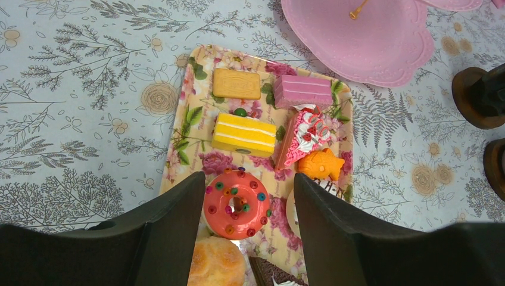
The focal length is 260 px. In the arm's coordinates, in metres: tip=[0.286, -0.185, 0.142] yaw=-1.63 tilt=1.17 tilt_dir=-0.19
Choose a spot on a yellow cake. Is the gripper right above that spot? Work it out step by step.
Yellow cake: pixel (244, 135)
Going straight down, the gripper lands at: (221, 193)
Gap right in the image ≈ 0.021 m
Gap up in the image ≈ 0.060 m
Image right, in the arm's axes = (cos(yaw), sin(yaw)) = (cos(-1.63), sin(-1.63)) = (-0.059, -0.998)
Image up, in the arm's axes = (-sin(yaw), cos(yaw)) = (0.998, -0.059)
Move = gap right × image right + gap up × image up = 0.021 × (-0.059, -0.998) + 0.060 × (0.998, -0.059) = (0.059, -0.024) m
Target = tip + move = (0.286, -0.185) + (0.059, -0.024) = (0.345, -0.209) m
Length of the move = √(0.059² + (-0.024)²) = 0.064 m
Lined up (within 0.02 m)? 0.064 ≥ 0.02, so no
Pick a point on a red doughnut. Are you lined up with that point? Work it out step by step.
Red doughnut: pixel (246, 220)
Going straight down, the gripper lands at: (221, 193)
Gap right in the image ≈ 0.023 m
Gap up in the image ≈ -0.025 m
Image right, in the arm's axes = (cos(yaw), sin(yaw)) = (cos(-1.63), sin(-1.63)) = (-0.059, -0.998)
Image up, in the arm's axes = (-sin(yaw), cos(yaw)) = (0.998, -0.059)
Move = gap right × image right + gap up × image up = 0.023 × (-0.059, -0.998) + (-0.025) × (0.998, -0.059) = (-0.026, -0.021) m
Target = tip + move = (0.286, -0.185) + (-0.026, -0.021) = (0.260, -0.206) m
Length of the move = √((-0.026)² + (-0.021)²) = 0.033 m
Lined up (within 0.02 m)? 0.033 ≥ 0.02, so no
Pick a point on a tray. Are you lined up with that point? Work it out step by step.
Tray: pixel (192, 157)
Going straight down, the gripper lands at: (221, 193)
Gap right in the image ≈ -0.028 m
Gap up in the image ≈ 0.040 m
Image right, in the arm's axes = (cos(yaw), sin(yaw)) = (cos(-1.63), sin(-1.63)) = (-0.059, -0.998)
Image up, in the arm's axes = (-sin(yaw), cos(yaw)) = (0.998, -0.059)
Move = gap right × image right + gap up × image up = -0.028 × (-0.059, -0.998) + 0.040 × (0.998, -0.059) = (0.042, 0.026) m
Target = tip + move = (0.286, -0.185) + (0.042, 0.026) = (0.328, -0.159) m
Length of the move = √(0.042² + 0.026²) = 0.049 m
Lined up (within 0.02 m)? 0.049 ≥ 0.02, so no
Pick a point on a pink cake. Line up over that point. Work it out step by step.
Pink cake: pixel (299, 90)
Going straight down, the gripper lands at: (221, 193)
Gap right in the image ≈ 0.087 m
Gap up in the image ≈ 0.121 m
Image right, in the arm's axes = (cos(yaw), sin(yaw)) = (cos(-1.63), sin(-1.63)) = (-0.059, -0.998)
Image up, in the arm's axes = (-sin(yaw), cos(yaw)) = (0.998, -0.059)
Move = gap right × image right + gap up × image up = 0.087 × (-0.059, -0.998) + 0.121 × (0.998, -0.059) = (0.116, -0.094) m
Target = tip + move = (0.286, -0.185) + (0.116, -0.094) = (0.402, -0.279) m
Length of the move = √(0.116² + (-0.094)²) = 0.149 m
Lined up before the move (within 0.02 m)? 0.149 ≥ 0.02, so no
